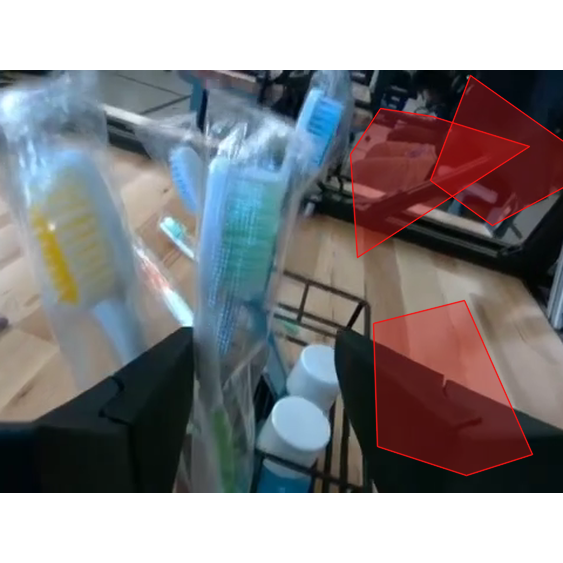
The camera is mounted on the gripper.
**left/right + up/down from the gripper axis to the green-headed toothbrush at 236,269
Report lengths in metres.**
0.009 meters to the left, 0.025 meters up

